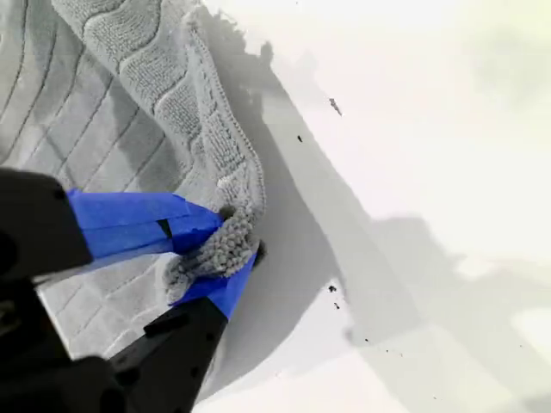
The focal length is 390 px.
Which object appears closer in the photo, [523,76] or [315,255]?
[523,76]

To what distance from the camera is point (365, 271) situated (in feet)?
0.505

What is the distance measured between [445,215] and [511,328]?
43mm

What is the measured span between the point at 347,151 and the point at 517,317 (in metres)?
0.080

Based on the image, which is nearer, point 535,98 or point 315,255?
point 535,98

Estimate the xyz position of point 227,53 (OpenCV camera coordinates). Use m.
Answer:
(-0.022, -0.066, 0.167)

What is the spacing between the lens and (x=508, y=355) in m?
0.132

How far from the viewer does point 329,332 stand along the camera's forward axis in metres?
0.169

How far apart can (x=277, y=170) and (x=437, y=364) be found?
0.319 feet

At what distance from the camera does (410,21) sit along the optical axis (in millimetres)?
129

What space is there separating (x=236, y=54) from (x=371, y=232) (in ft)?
0.306

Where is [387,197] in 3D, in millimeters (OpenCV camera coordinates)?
(40, -3, 143)

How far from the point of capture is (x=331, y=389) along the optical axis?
174 millimetres

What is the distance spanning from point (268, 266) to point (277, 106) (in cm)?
7.2

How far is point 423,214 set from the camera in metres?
0.138

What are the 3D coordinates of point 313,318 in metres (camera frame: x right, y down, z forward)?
(0.015, 0.050, 0.172)

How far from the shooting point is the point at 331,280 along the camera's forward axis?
163mm

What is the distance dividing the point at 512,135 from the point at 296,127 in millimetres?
75

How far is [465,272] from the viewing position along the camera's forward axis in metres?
0.134

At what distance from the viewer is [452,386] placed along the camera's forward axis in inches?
5.67
